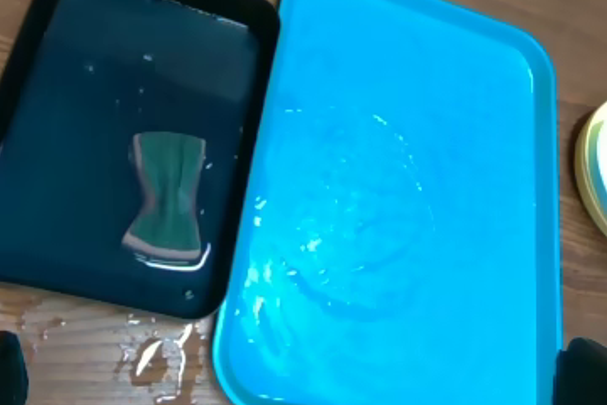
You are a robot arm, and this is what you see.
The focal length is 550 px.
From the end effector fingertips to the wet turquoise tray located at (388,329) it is 368 millimeters.
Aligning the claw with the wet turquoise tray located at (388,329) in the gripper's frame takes 78 millimeters to the right and 239 millimeters down.
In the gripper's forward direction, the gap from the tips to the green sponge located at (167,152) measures 295 millimeters.
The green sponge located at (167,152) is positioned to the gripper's left.
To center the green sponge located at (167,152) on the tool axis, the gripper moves 91 millimeters to the left and 94 millimeters down.
